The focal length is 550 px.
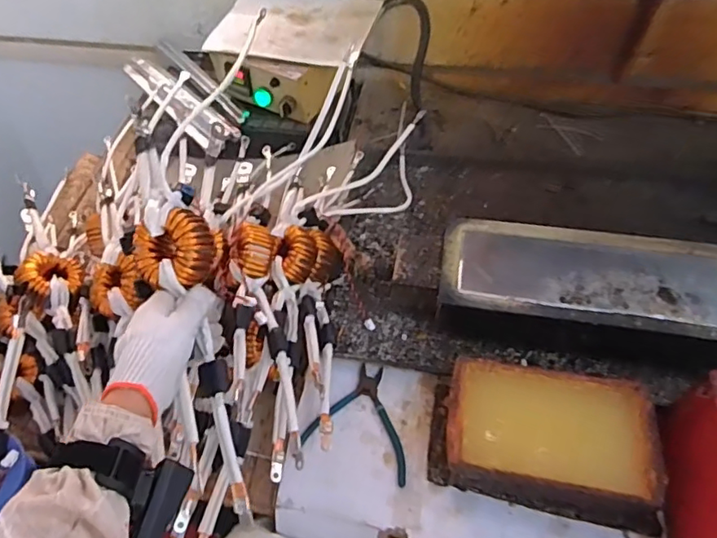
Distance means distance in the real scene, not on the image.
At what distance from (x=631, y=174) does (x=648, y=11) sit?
25.9 centimetres

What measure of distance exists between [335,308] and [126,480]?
0.412 meters

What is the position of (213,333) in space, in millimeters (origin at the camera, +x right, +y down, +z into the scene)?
(-143, 64, 526)

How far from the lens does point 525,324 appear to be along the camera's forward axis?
70.5cm

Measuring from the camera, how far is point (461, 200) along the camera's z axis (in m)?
0.883

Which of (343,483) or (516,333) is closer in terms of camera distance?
(343,483)

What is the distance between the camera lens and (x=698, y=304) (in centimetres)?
65.5

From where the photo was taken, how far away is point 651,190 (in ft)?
2.911

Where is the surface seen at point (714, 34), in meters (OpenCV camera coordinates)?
(0.559, -0.367, 0.961)

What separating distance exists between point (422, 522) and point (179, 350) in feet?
1.035

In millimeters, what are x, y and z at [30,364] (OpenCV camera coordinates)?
(-425, 124, 668)

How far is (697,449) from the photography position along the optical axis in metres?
0.555

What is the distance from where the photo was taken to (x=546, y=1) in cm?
96.3

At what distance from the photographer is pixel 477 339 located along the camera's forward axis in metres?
0.714

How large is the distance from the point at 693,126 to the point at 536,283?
563 millimetres

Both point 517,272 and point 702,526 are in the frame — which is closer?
point 702,526

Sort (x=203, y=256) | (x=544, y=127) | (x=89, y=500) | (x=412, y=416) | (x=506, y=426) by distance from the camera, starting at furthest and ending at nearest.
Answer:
(x=544, y=127), (x=412, y=416), (x=506, y=426), (x=203, y=256), (x=89, y=500)

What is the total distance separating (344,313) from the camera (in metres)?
0.738

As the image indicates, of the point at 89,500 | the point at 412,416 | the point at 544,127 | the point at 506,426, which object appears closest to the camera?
the point at 89,500

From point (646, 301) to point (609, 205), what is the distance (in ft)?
0.826

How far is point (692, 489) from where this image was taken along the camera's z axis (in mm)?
546

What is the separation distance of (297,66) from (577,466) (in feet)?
2.227

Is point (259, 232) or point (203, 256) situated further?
point (259, 232)
